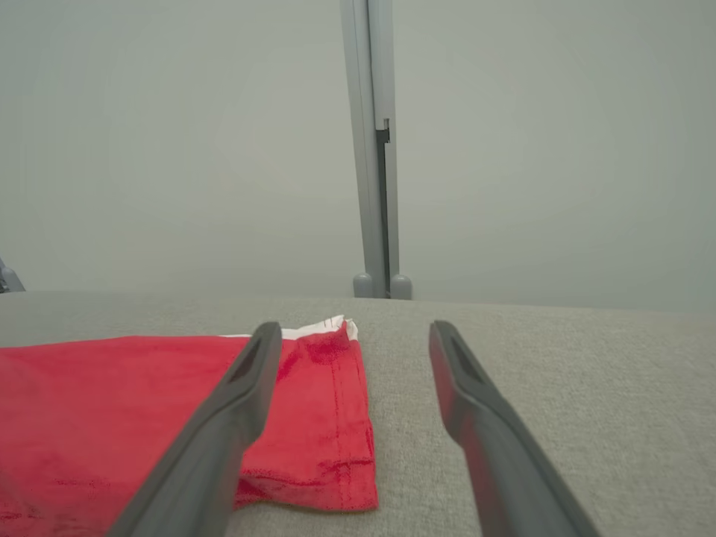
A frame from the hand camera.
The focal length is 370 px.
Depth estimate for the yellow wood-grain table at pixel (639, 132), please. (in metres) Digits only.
Not found.
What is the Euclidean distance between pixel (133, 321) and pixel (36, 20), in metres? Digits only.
0.656
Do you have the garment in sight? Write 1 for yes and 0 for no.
1
